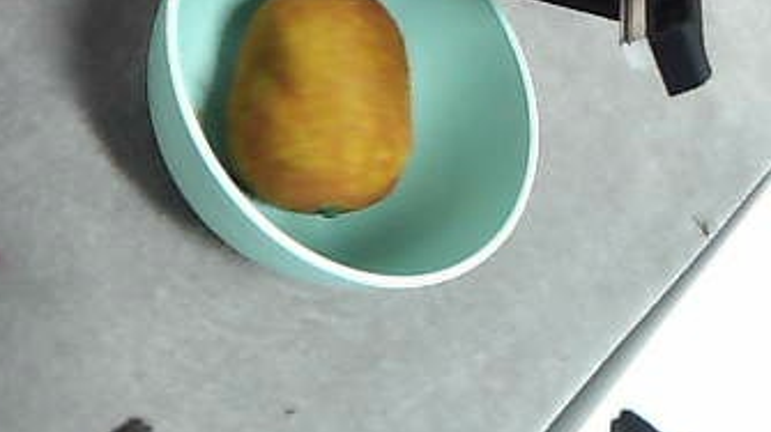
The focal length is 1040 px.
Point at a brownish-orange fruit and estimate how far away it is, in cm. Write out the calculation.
Location: (318, 95)
Opposite edges: (231, 99), (410, 99)
Apparent span = 410 - 231 = 179 px
Physical span ≈ 5.3 cm
Distance from the camera = focal length * physical span / apparent span = 1040 * 5.3 / 179 = 30.8 cm
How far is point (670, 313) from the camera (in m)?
0.402
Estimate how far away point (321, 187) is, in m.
0.298
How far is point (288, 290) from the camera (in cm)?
31.8
